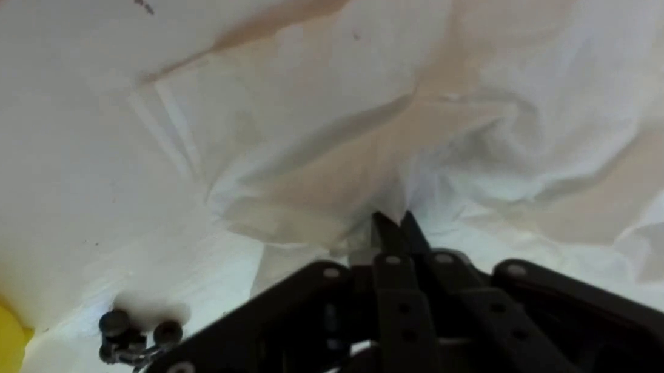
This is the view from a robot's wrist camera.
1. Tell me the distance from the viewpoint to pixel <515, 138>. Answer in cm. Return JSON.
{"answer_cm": 16.4}
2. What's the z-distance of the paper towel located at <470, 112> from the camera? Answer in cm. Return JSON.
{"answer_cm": 16.0}
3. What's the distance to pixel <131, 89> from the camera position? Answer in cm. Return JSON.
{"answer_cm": 16.0}
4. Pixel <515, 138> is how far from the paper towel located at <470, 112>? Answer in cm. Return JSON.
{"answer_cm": 2.0}
